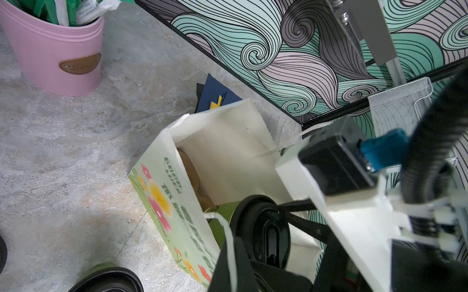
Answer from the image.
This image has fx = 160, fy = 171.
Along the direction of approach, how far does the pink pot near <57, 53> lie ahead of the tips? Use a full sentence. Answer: Depth-wise, along the approach, the pink pot near <57, 53> lies in front of the fingers by 187 mm.
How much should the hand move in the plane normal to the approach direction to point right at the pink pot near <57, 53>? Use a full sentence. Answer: For a straight-on approach to the pink pot near <57, 53>, shift the end effector 223 mm left and 98 mm up.
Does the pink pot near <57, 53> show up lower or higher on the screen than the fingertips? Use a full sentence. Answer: The pink pot near <57, 53> is higher in the camera image.
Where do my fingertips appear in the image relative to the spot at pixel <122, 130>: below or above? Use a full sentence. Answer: In the image, the fingertips are below the spot at pixel <122, 130>.
